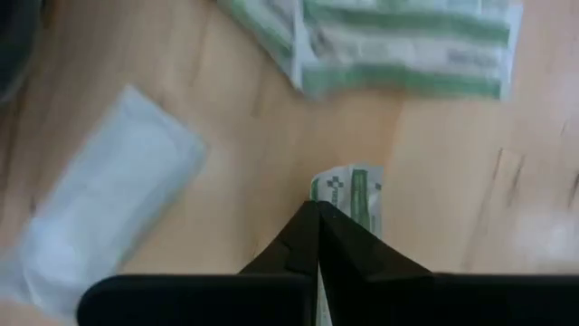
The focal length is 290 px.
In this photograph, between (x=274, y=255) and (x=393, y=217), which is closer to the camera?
(x=274, y=255)

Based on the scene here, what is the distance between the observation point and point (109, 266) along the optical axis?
10.1 cm

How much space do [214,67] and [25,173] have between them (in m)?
0.07

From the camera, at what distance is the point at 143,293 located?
0.04 meters

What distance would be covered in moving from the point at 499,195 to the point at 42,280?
0.565 feet

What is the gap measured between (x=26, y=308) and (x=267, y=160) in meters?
0.10

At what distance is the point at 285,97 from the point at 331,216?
0.145 ft

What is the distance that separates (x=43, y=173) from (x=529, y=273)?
0.19 meters

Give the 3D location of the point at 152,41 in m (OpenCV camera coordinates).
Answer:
(-0.047, -0.042, 0.098)

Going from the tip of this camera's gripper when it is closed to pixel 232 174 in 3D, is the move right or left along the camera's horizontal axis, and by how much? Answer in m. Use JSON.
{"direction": "left", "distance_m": 0.031}

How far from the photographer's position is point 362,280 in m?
0.06

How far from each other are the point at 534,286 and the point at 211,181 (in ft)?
0.30

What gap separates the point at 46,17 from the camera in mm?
94

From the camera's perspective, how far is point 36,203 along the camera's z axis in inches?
3.91

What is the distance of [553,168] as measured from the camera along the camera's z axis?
0.12m

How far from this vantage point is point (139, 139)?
0.10 m

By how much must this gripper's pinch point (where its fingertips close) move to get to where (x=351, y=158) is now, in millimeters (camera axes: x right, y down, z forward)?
(12, -22, -2)

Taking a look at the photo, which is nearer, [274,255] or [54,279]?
[274,255]

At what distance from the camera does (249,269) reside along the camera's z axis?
0.198 ft

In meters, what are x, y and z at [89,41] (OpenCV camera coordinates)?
(-0.067, -0.041, 0.096)

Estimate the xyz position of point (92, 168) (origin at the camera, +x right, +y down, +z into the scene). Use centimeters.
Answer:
(-6.8, 0.1, 10.0)

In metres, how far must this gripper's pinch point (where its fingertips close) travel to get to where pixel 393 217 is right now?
0.03

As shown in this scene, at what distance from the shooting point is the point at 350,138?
0.11 m

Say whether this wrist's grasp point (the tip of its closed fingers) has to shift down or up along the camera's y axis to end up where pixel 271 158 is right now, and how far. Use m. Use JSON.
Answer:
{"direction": "up", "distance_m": 0.022}

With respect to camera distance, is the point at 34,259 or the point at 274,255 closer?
the point at 274,255
